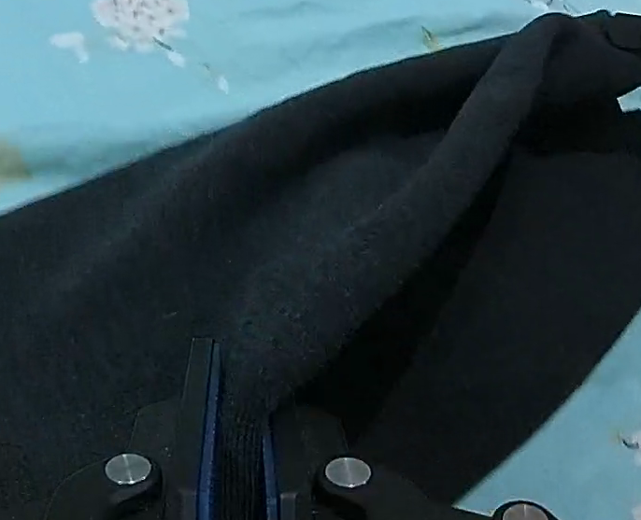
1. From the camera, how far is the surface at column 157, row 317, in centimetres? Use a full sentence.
From where the picture was taken, the surface at column 157, row 317 is about 14.1 centimetres away.
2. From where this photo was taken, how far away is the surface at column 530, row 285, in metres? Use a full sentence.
The camera is separated from the surface at column 530, row 285 by 0.223 metres.
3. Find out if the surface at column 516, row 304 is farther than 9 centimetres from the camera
yes
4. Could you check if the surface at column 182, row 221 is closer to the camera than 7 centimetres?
no
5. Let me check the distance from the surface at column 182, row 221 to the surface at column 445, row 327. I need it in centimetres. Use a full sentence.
The 3D distance between the surface at column 182, row 221 and the surface at column 445, row 327 comes to 9.9 centimetres.
